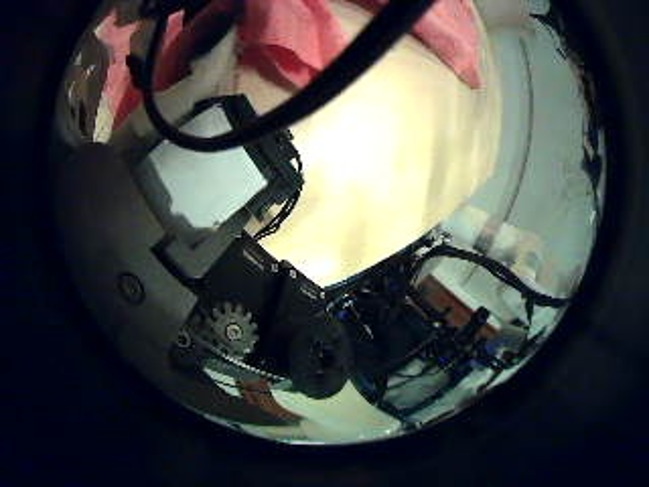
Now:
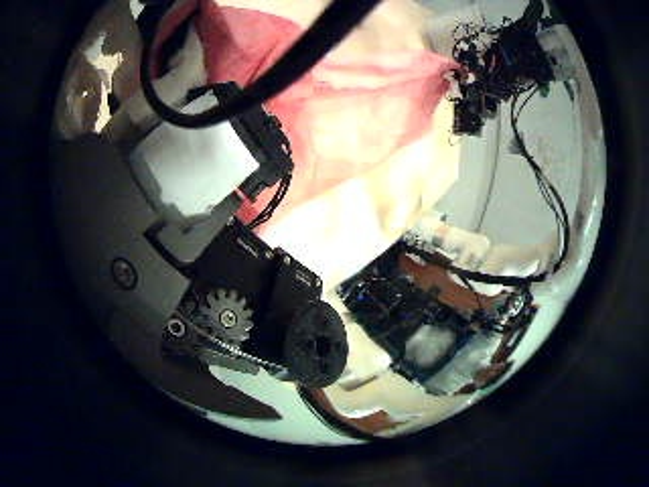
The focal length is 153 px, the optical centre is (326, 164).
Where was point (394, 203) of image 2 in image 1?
[453, 147]
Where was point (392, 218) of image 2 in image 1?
[445, 176]
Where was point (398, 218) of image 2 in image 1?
[449, 183]
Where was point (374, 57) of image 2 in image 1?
out of view
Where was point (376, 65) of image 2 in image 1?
out of view
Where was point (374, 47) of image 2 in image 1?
out of view
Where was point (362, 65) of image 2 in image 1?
out of view
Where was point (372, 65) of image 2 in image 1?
out of view
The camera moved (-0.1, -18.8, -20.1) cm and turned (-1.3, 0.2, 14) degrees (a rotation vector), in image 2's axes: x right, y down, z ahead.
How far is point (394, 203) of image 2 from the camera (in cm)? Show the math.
Same point in image 1: (453, 147)
Lens distortion: too large to triangulate
Depth ≈ 39.8 cm
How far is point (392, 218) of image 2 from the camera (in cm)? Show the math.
Same point in image 1: (445, 176)
Lens distortion: too large to triangulate
Depth ≈ 40.9 cm
